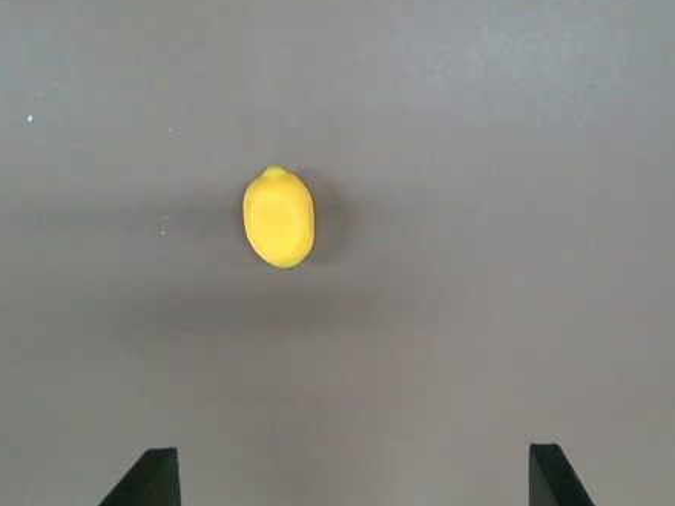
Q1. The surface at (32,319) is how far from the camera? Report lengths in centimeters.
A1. Approximately 62.6 centimeters.

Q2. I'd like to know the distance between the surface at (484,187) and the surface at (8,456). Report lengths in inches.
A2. I get 22.5 inches.

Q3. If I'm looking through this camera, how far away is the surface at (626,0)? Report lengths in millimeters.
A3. I'd say 490 millimeters.

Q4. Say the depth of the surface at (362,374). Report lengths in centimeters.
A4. Roughly 60.1 centimeters from the viewpoint.

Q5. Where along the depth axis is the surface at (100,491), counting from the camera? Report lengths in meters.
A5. Looks like 0.662 meters.

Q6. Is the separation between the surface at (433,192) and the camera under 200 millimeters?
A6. no

